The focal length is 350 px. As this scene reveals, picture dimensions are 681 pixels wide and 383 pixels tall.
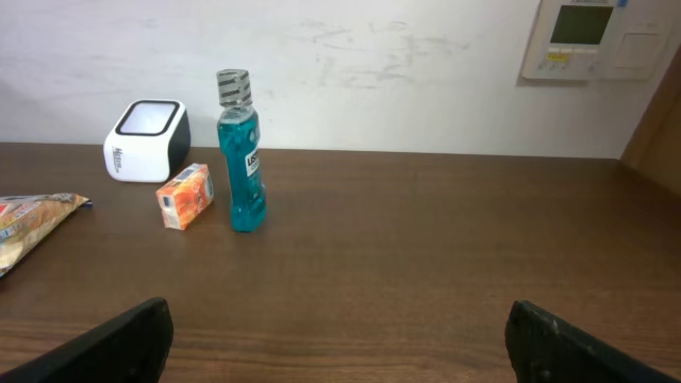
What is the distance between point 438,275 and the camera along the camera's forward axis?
357mm

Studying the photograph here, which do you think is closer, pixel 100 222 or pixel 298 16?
pixel 100 222

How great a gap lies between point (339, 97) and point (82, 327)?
0.459 meters

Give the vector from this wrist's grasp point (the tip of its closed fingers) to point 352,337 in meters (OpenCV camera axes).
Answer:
(0.013, 0.088, 0.191)

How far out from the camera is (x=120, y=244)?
37.8 cm

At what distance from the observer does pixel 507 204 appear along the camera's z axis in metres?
0.490

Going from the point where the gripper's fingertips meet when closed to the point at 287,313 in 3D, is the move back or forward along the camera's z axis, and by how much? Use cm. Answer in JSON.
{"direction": "forward", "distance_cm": 21.1}

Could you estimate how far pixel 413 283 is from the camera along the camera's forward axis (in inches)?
13.56

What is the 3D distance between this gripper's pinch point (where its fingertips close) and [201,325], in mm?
241

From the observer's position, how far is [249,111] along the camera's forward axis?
359 millimetres

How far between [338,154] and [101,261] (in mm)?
385

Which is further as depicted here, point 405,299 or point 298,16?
point 298,16

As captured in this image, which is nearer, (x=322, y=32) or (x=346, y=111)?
(x=322, y=32)

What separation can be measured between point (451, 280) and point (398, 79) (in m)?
0.353

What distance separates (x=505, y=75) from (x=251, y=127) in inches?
17.50

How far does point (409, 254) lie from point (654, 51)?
54.8 centimetres

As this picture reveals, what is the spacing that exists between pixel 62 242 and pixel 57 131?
0.340 meters

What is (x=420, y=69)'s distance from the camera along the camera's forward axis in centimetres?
56.3

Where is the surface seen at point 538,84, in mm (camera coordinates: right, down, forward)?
(340, -178, 578)

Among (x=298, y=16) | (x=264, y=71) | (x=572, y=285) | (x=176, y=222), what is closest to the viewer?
(x=572, y=285)

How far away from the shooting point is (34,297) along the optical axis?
30.9 cm

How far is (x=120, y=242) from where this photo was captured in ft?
1.251

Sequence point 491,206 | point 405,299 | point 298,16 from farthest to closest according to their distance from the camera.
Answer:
point 298,16 > point 491,206 > point 405,299

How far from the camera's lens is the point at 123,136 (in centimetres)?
48.1

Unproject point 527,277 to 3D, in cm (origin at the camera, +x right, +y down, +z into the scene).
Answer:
(19.9, 9.1, 36.0)

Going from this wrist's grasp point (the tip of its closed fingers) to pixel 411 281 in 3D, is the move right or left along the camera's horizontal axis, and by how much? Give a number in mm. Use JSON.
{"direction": "right", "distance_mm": 74}

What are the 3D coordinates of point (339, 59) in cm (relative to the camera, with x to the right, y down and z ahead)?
(0.4, -21.0, 55.2)
